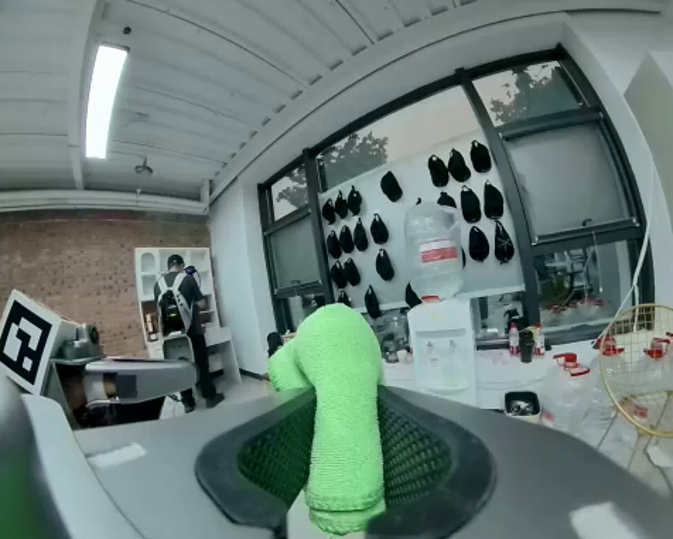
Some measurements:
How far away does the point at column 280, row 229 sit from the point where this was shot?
Around 2.57 meters.
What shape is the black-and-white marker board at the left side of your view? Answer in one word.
Square
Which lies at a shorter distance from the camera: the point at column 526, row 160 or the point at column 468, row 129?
The point at column 526, row 160 is the nearer one.
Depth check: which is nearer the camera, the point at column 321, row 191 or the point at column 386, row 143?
I'd say the point at column 386, row 143.
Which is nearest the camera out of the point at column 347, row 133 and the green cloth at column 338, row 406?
Going with the green cloth at column 338, row 406.
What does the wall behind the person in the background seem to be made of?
Reddish-brown brick
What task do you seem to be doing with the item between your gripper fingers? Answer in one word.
Grasping
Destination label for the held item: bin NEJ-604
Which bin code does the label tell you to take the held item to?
The label says to take it to bin NEJ-604.
